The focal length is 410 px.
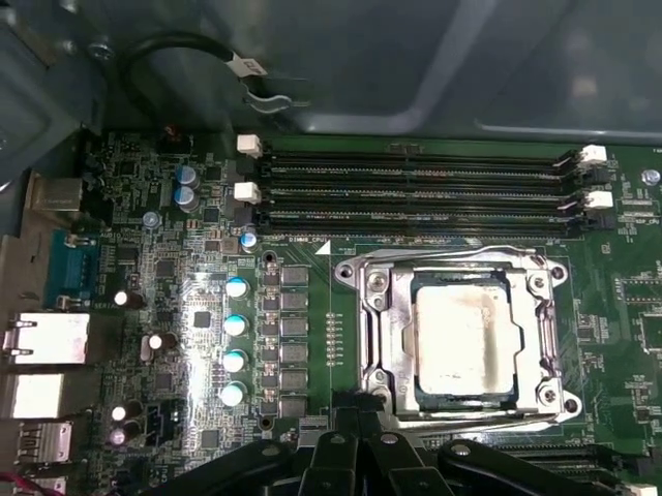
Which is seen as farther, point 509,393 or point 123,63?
point 509,393

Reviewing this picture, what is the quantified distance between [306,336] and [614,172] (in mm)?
167

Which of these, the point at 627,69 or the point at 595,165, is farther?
the point at 595,165

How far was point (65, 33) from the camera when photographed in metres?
0.12

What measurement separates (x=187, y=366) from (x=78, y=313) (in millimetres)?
47

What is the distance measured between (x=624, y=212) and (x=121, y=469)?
24.0 centimetres

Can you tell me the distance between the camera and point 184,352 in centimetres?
16.7

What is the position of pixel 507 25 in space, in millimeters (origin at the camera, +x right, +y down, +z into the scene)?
(55, -71, 125)

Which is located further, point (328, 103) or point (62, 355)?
point (328, 103)

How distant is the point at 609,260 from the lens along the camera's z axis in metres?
0.19

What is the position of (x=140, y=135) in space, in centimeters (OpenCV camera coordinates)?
(-8.5, -5.3, 18.3)

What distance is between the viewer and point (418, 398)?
0.17m

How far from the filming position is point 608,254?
18.7 centimetres

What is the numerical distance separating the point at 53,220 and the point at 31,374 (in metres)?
0.06

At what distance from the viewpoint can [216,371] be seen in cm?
16.6

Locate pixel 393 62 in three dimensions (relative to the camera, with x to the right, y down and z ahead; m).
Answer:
(0.023, -0.069, 0.147)

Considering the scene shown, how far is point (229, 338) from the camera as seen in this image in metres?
0.17

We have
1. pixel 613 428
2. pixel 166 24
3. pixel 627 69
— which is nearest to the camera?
pixel 166 24

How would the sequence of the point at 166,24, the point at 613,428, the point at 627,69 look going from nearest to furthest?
1. the point at 166,24
2. the point at 627,69
3. the point at 613,428

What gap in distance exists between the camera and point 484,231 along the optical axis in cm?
18.3

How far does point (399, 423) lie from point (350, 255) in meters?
0.07

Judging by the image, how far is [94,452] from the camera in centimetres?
15.7

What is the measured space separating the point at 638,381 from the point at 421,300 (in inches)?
4.12
